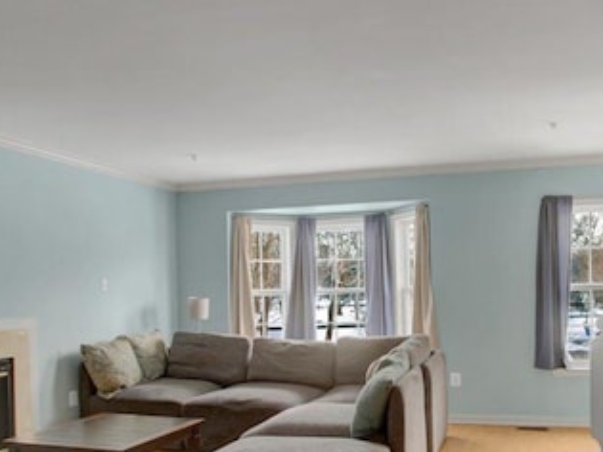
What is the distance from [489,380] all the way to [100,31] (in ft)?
13.4

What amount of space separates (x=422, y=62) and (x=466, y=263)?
273 cm

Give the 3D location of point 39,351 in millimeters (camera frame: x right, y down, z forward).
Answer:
(-1942, 963, 4853)

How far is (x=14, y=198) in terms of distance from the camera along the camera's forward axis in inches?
189

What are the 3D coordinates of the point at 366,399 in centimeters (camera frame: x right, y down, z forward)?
(35, 93, 318)

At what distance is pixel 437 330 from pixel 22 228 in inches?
135

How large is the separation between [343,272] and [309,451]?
3.59m

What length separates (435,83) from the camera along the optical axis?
337 cm

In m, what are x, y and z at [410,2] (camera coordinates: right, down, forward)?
(0.44, -0.86, 2.46)

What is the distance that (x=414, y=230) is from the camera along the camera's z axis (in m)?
5.81

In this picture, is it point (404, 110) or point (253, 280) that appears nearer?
point (404, 110)

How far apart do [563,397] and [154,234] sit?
4.14 m

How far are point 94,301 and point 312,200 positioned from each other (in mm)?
2133

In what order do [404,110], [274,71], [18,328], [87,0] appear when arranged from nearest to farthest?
[87,0]
[274,71]
[404,110]
[18,328]

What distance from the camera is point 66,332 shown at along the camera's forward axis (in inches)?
202

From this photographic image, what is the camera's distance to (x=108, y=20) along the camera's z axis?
271 centimetres

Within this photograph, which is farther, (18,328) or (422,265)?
(422,265)

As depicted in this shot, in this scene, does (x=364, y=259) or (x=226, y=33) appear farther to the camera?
(x=364, y=259)

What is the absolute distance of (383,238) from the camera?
610 centimetres

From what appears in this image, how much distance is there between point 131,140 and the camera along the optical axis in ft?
15.6

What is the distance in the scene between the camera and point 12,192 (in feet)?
15.7

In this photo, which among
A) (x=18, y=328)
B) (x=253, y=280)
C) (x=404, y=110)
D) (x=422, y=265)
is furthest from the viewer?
(x=253, y=280)

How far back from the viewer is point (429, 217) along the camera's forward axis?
5539 millimetres
